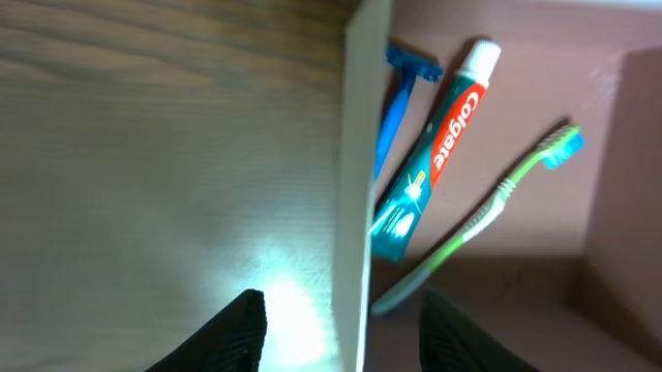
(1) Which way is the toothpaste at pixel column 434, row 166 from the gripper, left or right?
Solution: right
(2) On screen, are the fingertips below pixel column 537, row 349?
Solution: no
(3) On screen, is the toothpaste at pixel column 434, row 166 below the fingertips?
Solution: no
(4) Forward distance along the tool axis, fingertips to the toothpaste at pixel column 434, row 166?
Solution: 0.121 meters
